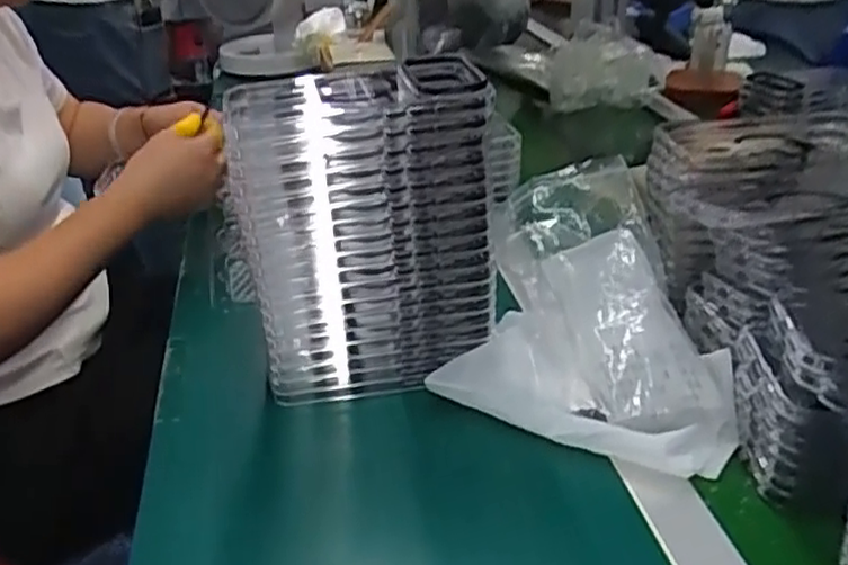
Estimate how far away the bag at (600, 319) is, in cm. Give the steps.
Opposite edges: (441, 366), (715, 479)
Real span ≈ 21.5 cm
Apparent span = √((715 - 441)² + (479 - 366)²) = 296 px
Focal length ≈ 780 px
Depth = focal length · real span / apparent span = 780 · 21.5 / 296 = 56.7 cm
